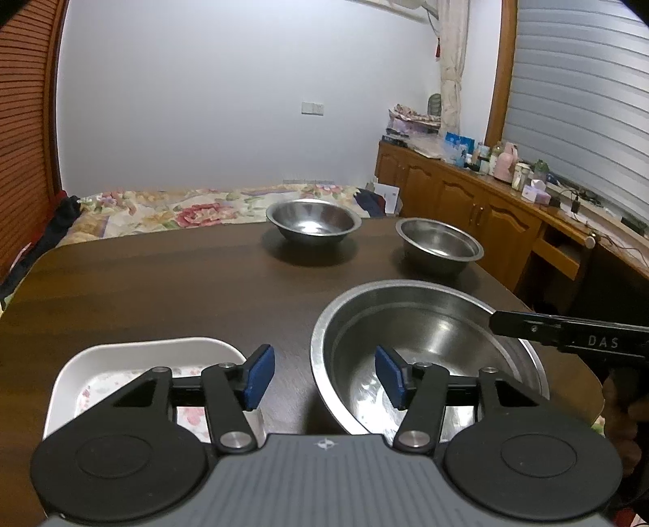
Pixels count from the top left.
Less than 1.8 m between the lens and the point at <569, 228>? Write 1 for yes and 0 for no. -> 1
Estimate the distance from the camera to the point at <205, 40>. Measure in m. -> 1.32
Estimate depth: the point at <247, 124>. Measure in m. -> 1.76
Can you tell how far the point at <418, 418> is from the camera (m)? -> 0.07
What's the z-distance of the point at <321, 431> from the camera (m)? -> 0.18
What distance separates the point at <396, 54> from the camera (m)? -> 1.74
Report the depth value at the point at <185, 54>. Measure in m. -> 1.34
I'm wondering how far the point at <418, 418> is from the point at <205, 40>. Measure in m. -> 2.18
